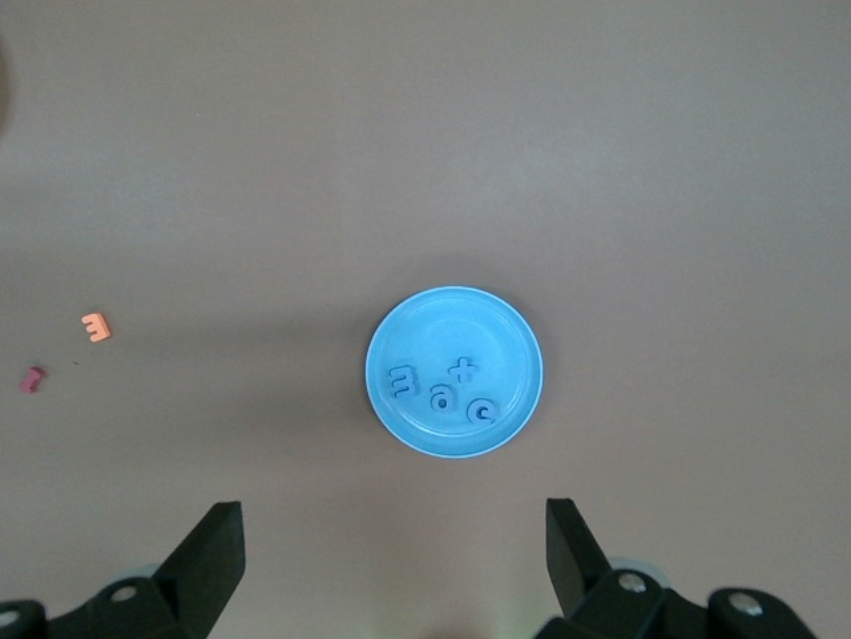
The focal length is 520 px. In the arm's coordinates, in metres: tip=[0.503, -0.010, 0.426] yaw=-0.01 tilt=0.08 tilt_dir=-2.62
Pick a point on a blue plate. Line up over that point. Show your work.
Blue plate: pixel (454, 356)
Where the gripper would land: (439, 316)
Gap right in the image ≈ 0.015 m
Gap up in the image ≈ -0.046 m
Image right, in the arm's axes = (cos(yaw), sin(yaw)) = (cos(-0.01), sin(-0.01)) = (1.000, -0.010)
Image up, in the arm's axes = (-sin(yaw), cos(yaw)) = (0.010, 1.000)
Move = gap right × image right + gap up × image up = 0.015 × (1.000, -0.010) + (-0.046) × (0.010, 1.000) = (0.015, -0.046) m
Goal = tip + move = (0.503, -0.010) + (0.015, -0.046) = (0.518, -0.056) m
Length of the move = √(0.015² + (-0.046)²) = 0.048 m
Lined up to begin with (within 0.02 m)? 0.048 ≥ 0.02, so no
